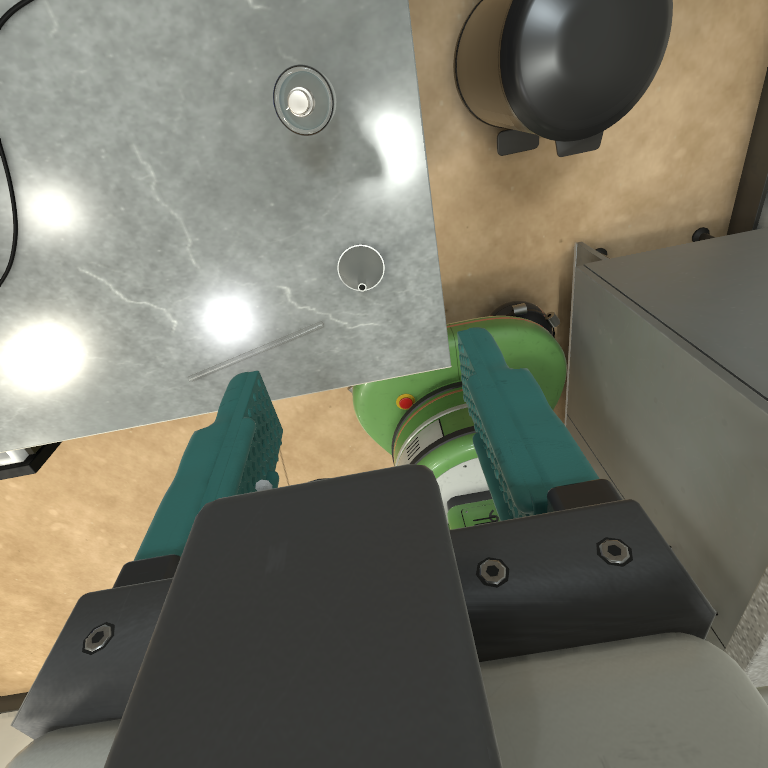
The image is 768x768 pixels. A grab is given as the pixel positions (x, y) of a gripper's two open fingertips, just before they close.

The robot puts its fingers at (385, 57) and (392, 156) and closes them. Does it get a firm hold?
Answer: No

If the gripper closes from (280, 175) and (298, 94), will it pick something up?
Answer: No

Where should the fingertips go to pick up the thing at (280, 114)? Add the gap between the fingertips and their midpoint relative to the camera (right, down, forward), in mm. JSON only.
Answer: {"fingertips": [[296, 46], [317, 150]], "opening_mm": 59, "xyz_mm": [-51, -190, 298]}

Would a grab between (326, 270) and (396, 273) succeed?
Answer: Yes

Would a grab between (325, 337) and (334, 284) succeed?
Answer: No

